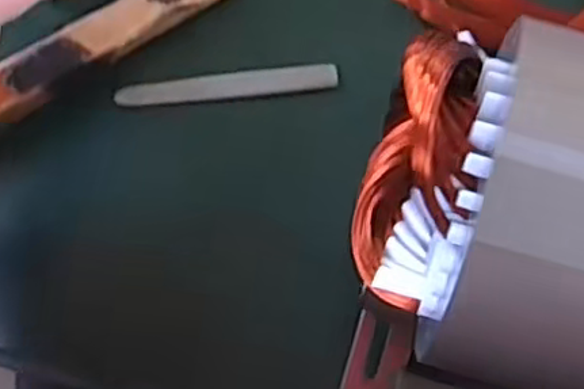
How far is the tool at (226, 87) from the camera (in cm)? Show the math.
Edges: (113, 96), (338, 76)
Physical span across the line of sight ≈ 13.7 cm
Apparent span = √((338 − 113)² + (96 − 76)²) = 226 px
Focal length ≈ 840 px
Depth = focal length × physical span ÷ apparent span = 840 × 13.7 ÷ 226 = 50.9 cm
